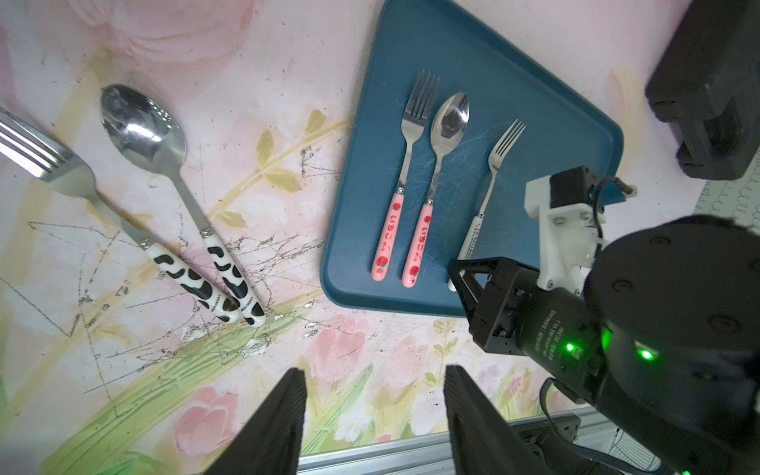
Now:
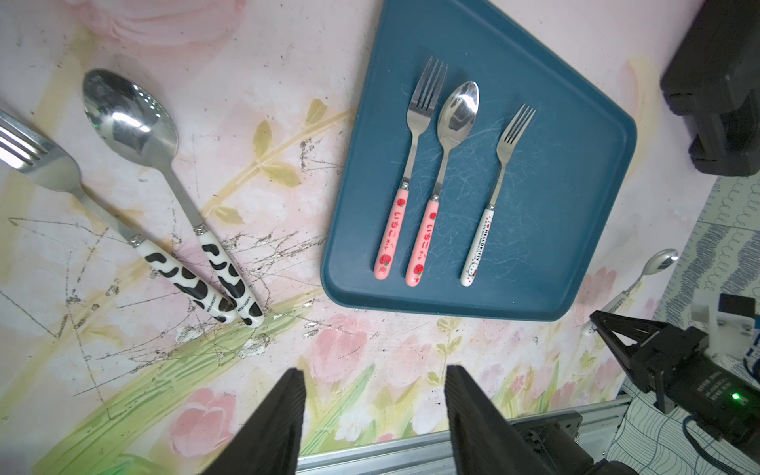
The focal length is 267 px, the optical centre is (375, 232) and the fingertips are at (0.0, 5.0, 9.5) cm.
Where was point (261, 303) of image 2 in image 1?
[262, 303]
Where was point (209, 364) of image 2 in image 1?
[212, 363]
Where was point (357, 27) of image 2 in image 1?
[354, 43]
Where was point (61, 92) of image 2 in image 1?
[79, 105]
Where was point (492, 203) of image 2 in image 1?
[481, 211]
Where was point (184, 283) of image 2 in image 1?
[190, 284]
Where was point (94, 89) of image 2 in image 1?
[111, 103]
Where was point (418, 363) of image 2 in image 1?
[415, 364]
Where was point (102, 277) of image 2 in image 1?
[113, 278]
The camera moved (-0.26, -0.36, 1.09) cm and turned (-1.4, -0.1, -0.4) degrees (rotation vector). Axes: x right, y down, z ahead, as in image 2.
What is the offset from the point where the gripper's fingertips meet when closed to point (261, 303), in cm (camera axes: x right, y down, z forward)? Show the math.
Same point in image 1: (262, 303)
Lens distortion: small
With the camera's turn undone = (262, 303) rotated by (1.4, 0.1, 0.4) degrees = (263, 295)
Disparity in y = 295 − 303 = -8 px, too small to triangulate
Depth ≈ 22.8 cm
Right of the camera ≈ -9.8 cm
Down from the camera ≈ 5.7 cm
Offset = (right, down, depth) − fingertips = (-9.8, 5.7, 22.8) − (0.0, 5.0, 9.5) = (-9.8, 0.7, 13.3) cm
Between the fingers? no
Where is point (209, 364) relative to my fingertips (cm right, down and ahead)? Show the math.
Same point in image 1: (212, 363)
Lens distortion: small
With the camera's turn undone = (212, 363) rotated by (1.4, 0.1, 0.4) degrees = (214, 354)
Disparity in y = 354 − 364 = -10 px
Pixels from centre = 354 − 232 = 122 px
Depth = (focal length × move down − pixels from centre × move ahead) ÷ disparity = (267 × (-0.36) − 122 × 1.09) ÷ (-10) = (-96.12 − 132.98) ÷ (-10) = -229.1 ÷ (-10) = 22.9 cm
Right of the camera ≈ -14.3 cm
Down from the camera ≈ 10.7 cm
Offset = (right, down, depth) − fingertips = (-14.3, 10.7, 22.9) − (0.0, 5.0, 9.5) = (-14.3, 5.7, 13.4) cm
Between the fingers? no
